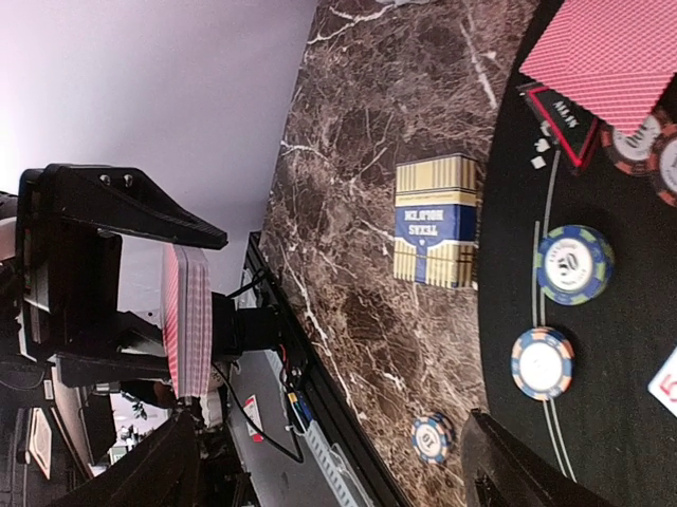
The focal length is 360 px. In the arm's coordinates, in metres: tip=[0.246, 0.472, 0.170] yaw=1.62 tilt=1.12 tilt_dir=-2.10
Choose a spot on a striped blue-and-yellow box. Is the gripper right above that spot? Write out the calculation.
Striped blue-and-yellow box: at (436, 221)
Where the gripper would land: (559, 357)
Offset right in the picture ≈ -0.086 m
Offset up in the picture ≈ 0.084 m
Picture right, in the arm's axes = (cos(yaw), sin(yaw)) = (cos(1.62), sin(1.62)) = (-0.049, 0.999)
Picture up, in the arm's axes = (-sin(yaw), cos(yaw)) = (-0.999, -0.049)
Move = offset right * picture right + offset up * picture up = -0.086 * (-0.049, 0.999) + 0.084 * (-0.999, -0.049) = (-0.080, -0.090) m
Goal = tip + move = (0.246, 0.472) + (-0.080, -0.090) = (0.166, 0.382) m
Distance to move = sqrt((-0.080)^2 + (-0.090)^2) = 0.120 m
Lined up (within 0.02 m)? 0.120 >= 0.02, so no
